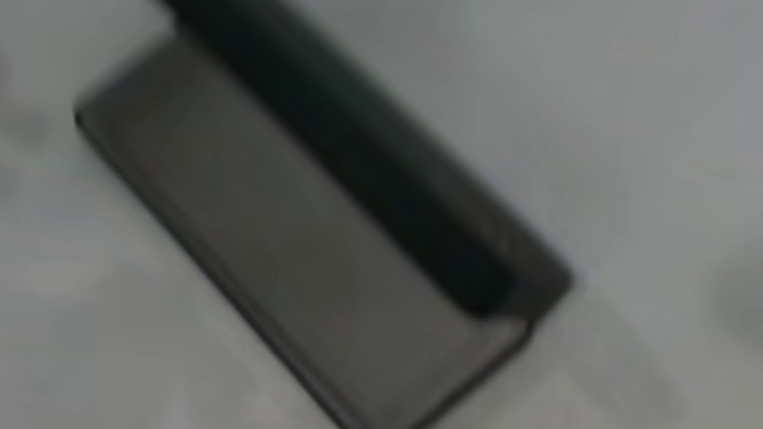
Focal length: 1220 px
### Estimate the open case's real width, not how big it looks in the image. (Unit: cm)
8.7

